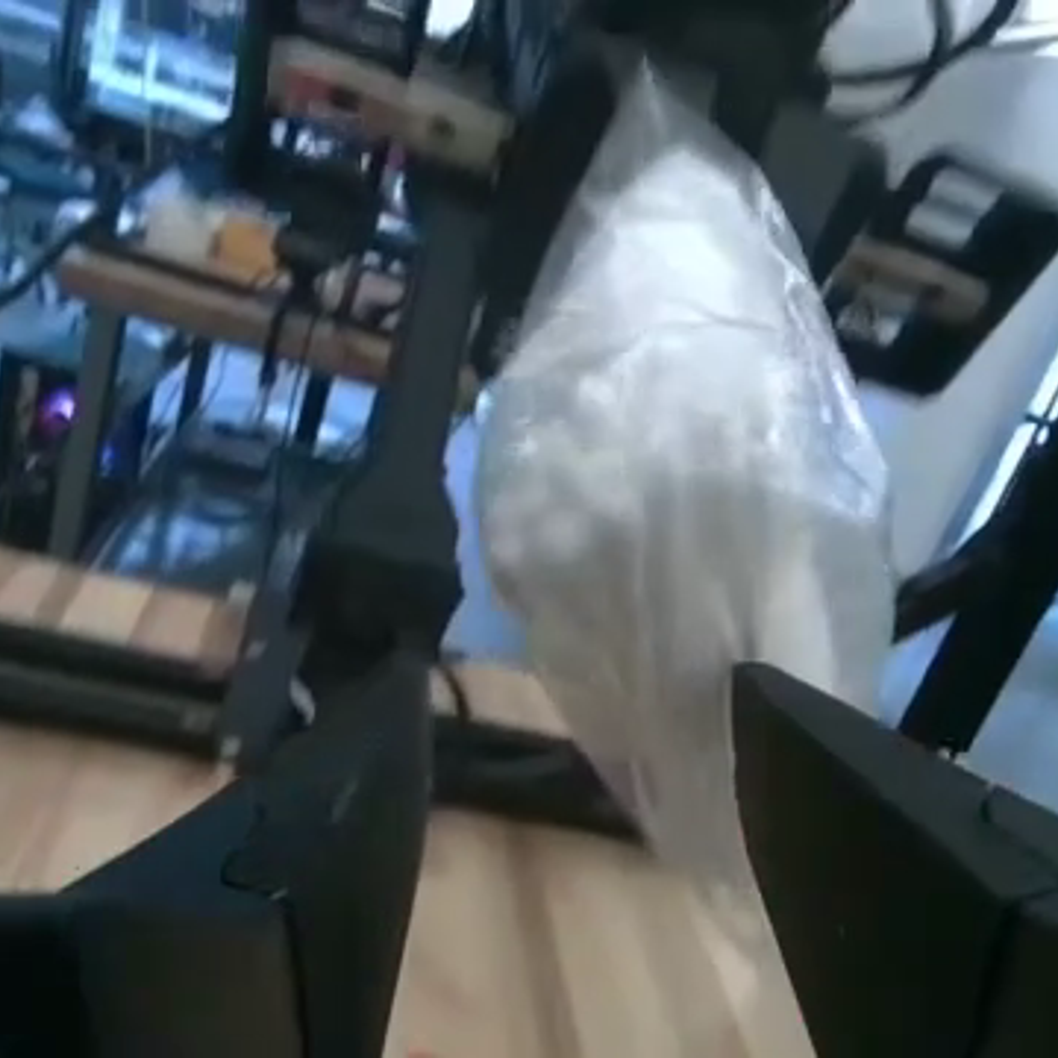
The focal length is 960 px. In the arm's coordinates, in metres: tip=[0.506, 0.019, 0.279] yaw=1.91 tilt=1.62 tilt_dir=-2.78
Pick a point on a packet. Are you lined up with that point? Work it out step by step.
Packet: at (680, 530)
Going straight down, the gripper lands: below the picture
Gap right in the picture ≈ 0.006 m
Gap up in the picture ≈ 0.017 m
Picture right, in the arm's axes = (cos(yaw), sin(yaw)) = (cos(1.91), sin(1.91)) = (-0.333, 0.943)
Picture up, in the arm's axes = (-sin(yaw), cos(yaw)) = (-0.943, -0.333)
Move = gap right * picture right + gap up * picture up = 0.006 * (-0.333, 0.943) + 0.017 * (-0.943, -0.333) = (-0.018, 0.000) m
Target = tip + move = (0.506, 0.019) + (-0.018, 0.000) = (0.488, 0.019) m
Length of the move = sqrt((-0.018)^2 + 0.000^2) = 0.018 m
Lined up (within 0.02 m)? 0.018 < 0.02, so yes
